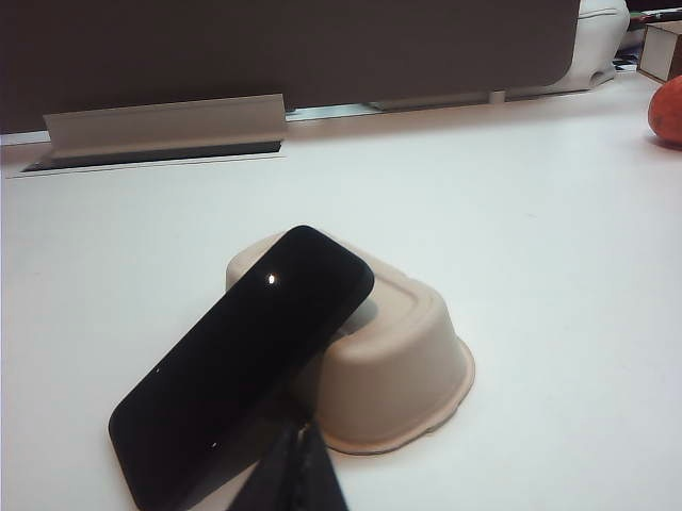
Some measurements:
Operator: Say which is more distant from the camera: point <182, 306> or the black phone at <241, 367>. Reply in plain English.
Robot: The more distant is point <182, 306>.
Operator: Is the upturned beige tray at <405, 363> more distant from the camera than 0.5 metres?
Robot: no
Operator: Depth reading at point <619, 106>? Reply in plain English.
Robot: That's 0.706 metres.
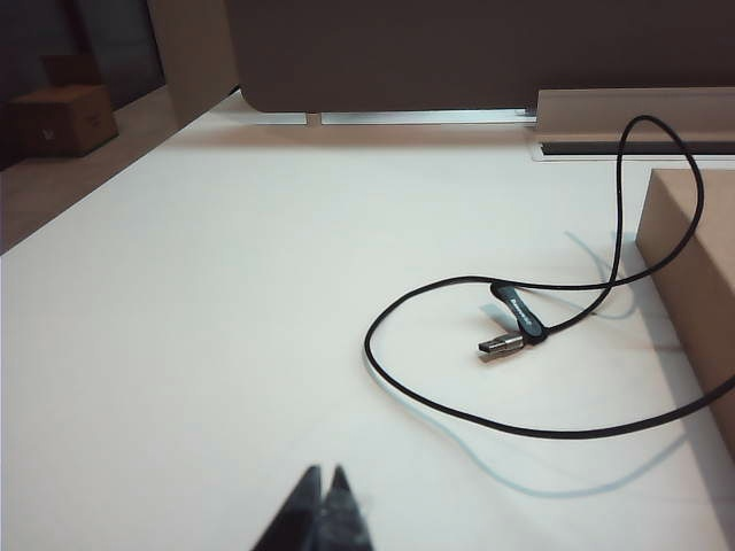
Operator: Say which is more distant from the camera: point <223, 470> or the white table at <172, 320>. Reply in plain English.
Robot: The more distant is the white table at <172, 320>.
Operator: Is point <304, 317> more distant from the camera than 0.9 metres?
Robot: no
Operator: Depth reading at point <10, 96>? Reply in plain English.
Robot: That's 2.675 metres.
